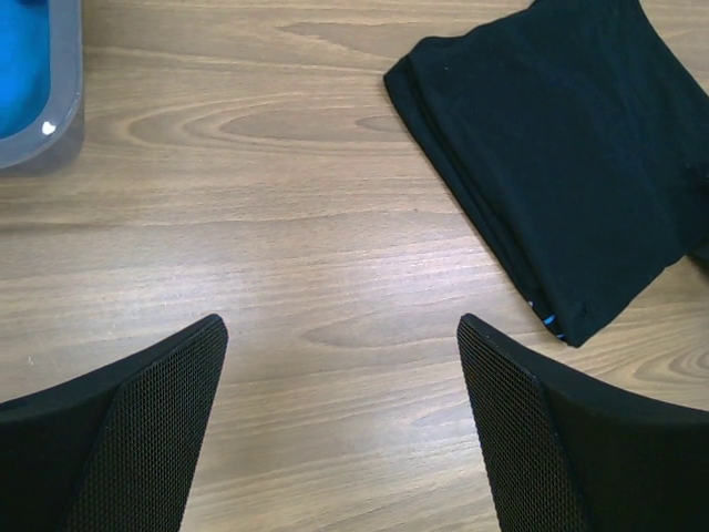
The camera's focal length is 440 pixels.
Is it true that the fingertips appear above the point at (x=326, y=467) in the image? Yes.
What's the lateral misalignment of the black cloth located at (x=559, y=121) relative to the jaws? For the black cloth located at (x=559, y=121): 17.4 cm right.
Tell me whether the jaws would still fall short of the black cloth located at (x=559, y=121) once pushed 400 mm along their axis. No.
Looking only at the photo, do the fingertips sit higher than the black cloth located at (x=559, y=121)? No.
